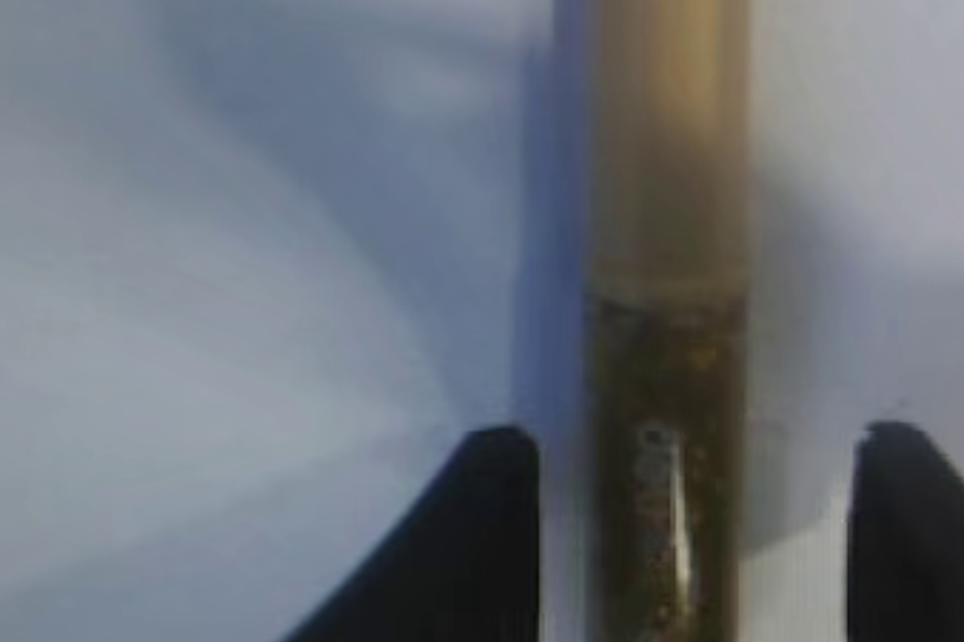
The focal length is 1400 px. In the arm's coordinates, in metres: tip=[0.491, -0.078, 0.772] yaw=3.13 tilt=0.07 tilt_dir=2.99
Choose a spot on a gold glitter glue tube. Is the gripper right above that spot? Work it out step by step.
Gold glitter glue tube: pixel (663, 375)
Going straight down, the gripper lands at: (698, 523)
Error right in the picture ≈ -0.003 m
Error up in the picture ≈ 0.017 m
Picture right, in the arm's axes = (cos(yaw), sin(yaw)) = (cos(3.13), sin(3.13)) = (-1.000, 0.012)
Picture up, in the arm's axes = (-sin(yaw), cos(yaw)) = (-0.012, -1.000)
Move = error right * picture right + error up * picture up = -0.003 * (-1.000, 0.012) + 0.017 * (-0.012, -1.000) = (0.003, -0.017) m
Target = tip + move = (0.491, -0.078) + (0.003, -0.017) = (0.494, -0.095) m
Length of the move = sqrt(0.003^2 + (-0.017)^2) = 0.017 m
Lined up (within 0.02 m)? 0.017 < 0.02, so yes
